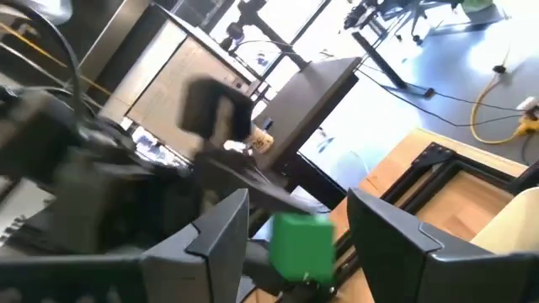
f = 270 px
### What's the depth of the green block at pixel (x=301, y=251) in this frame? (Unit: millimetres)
About 148 mm

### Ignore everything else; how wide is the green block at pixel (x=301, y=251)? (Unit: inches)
About 1.4 in

